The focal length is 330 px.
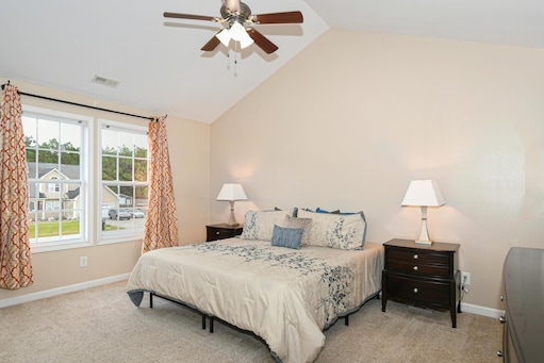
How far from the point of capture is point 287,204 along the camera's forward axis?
4.82 metres

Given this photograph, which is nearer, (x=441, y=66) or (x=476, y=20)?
(x=476, y=20)

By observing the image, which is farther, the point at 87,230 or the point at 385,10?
the point at 87,230

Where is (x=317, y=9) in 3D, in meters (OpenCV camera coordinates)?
(0.53, -1.97, 3.86)

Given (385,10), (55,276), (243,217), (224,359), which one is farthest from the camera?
(243,217)

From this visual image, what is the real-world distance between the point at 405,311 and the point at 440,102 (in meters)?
2.30

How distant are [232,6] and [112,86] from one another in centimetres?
259

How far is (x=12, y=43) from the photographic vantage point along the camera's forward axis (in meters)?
3.35

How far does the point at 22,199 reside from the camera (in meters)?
3.68

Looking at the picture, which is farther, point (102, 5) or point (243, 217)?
point (243, 217)

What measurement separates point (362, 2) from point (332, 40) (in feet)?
4.05

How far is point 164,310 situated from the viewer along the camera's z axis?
348cm

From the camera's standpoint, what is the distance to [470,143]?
11.4 feet

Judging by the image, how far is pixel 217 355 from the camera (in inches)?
101

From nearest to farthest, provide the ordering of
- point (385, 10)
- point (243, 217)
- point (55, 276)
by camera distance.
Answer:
point (385, 10) < point (55, 276) < point (243, 217)

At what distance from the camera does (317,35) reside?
179 inches

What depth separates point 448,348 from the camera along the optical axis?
2614 millimetres

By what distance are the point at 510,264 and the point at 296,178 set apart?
3.37 metres

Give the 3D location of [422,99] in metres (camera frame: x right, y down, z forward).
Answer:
(1.71, -0.93, 3.76)

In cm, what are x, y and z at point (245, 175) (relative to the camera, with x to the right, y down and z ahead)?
(-43, -10, 538)

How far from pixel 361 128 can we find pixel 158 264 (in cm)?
285

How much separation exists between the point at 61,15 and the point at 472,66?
409 cm

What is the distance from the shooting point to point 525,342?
71 cm
